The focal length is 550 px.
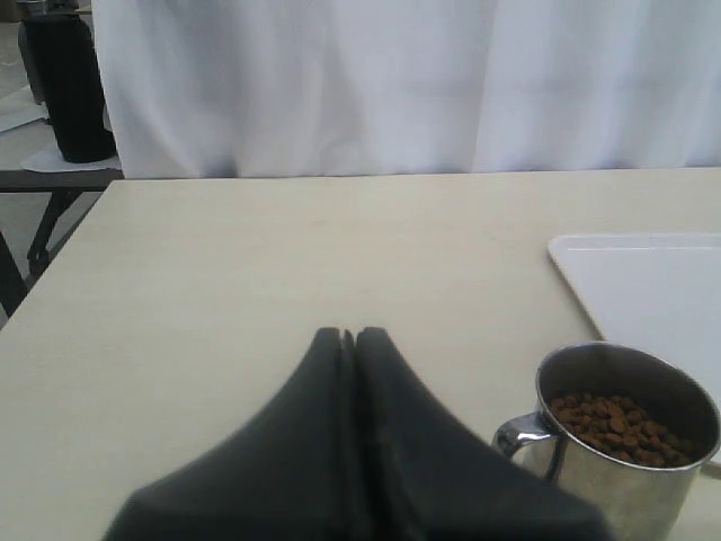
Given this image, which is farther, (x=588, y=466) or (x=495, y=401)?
(x=495, y=401)

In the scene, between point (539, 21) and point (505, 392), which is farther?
point (539, 21)

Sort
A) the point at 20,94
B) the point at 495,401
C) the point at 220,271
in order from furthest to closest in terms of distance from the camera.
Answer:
the point at 20,94, the point at 220,271, the point at 495,401

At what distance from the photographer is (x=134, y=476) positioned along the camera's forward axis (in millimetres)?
315

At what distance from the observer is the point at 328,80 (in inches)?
23.74

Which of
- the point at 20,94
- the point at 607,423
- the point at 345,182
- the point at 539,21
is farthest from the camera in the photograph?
the point at 20,94

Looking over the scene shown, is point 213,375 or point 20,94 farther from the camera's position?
point 20,94

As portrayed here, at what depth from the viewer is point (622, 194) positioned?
62.2 cm

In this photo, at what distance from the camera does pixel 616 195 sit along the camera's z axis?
61.9cm

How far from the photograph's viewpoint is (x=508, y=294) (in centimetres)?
46.1

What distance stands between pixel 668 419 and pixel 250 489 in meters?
0.290

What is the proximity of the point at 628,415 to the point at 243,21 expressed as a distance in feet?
1.610

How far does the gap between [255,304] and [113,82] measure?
31.8 cm

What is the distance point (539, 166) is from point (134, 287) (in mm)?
473

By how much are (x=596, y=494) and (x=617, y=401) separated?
6.7 cm

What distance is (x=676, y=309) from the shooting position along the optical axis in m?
0.445

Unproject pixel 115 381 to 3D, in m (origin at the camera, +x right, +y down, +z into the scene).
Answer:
(-0.164, 0.092, 0.377)

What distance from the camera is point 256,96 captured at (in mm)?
609

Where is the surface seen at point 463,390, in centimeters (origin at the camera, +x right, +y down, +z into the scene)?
(7.0, 9.6, 37.0)

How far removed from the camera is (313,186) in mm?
643

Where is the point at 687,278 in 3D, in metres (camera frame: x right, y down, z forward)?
(0.283, 0.029, 0.482)

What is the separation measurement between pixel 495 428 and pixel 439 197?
0.320 m

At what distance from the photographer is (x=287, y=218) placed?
0.576 m
